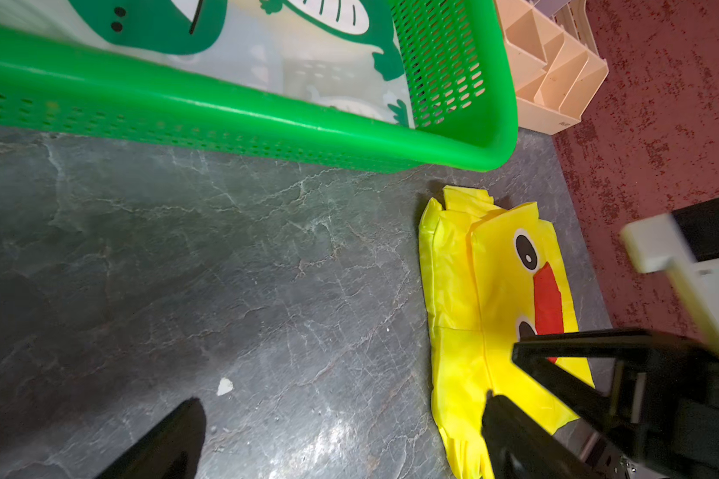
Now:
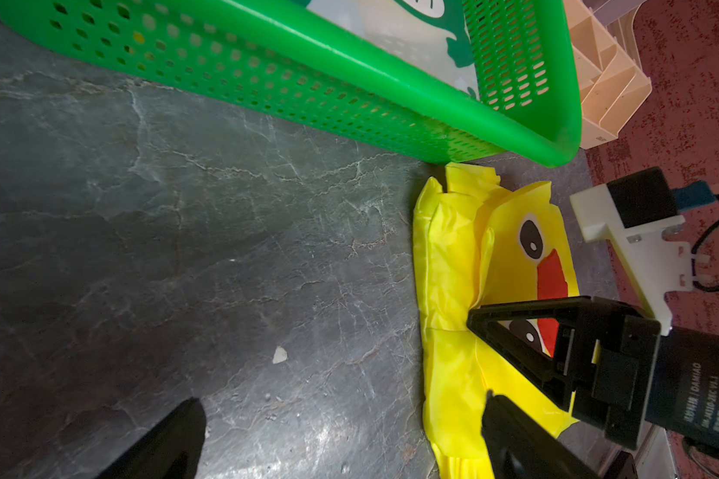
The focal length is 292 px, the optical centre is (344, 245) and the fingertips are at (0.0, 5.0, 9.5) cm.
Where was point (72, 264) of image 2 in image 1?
out of view
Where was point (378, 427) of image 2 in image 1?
[336, 443]
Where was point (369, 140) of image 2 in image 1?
[311, 161]
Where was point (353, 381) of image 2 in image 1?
[306, 402]
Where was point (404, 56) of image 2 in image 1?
[326, 81]
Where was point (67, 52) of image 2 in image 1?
out of view
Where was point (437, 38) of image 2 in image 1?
[362, 54]
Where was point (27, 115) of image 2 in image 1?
out of view
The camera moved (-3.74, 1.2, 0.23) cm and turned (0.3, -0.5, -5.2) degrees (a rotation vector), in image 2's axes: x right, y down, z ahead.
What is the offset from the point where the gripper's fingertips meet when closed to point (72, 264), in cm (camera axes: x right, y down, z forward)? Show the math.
Same point in image 1: out of view, so can't triangulate
Estimated depth ≈ 12.3 cm
Right of the camera = (x - centre x) * depth / focal length = (72 - 344) * 12.3 / 292 = -11.5 cm
Down from the camera = (y - centre y) * depth / focal length = (264 - 245) * 12.3 / 292 = 0.8 cm
From the fingertips = (right, down, depth) - fingertips = (-11.5, 0.8, 12.3) - (0.0, 5.0, 9.5) = (-11.5, -4.2, 2.8) cm
Between the fingers? no
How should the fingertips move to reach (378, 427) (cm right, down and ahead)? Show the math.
Same point in image 1: (336, 443)
Lens distortion: small
Without the rotation = (336, 443) rotated by (-0.3, 0.5, 5.2) degrees = (320, 444)
Parallax in x = 320 - 378 = -58 px
Pixels from centre = 320 - 344 = -24 px
Depth = (focal length * move right - pixels from centre * move ahead) / parallax = (292 * (-3.74) - (-24) * 0.23) / (-58) = (-1092.08 - (-5.52)) / (-58) = -1086.56 / (-58) = 18.7 cm
Right of the camera ≈ 2.2 cm
Down from the camera ≈ 11.0 cm
From the fingertips = (right, down, depth) - fingertips = (2.2, 11.0, 18.7) - (0.0, 5.0, 9.5) = (2.2, 6.0, 9.2) cm
Between the fingers? no
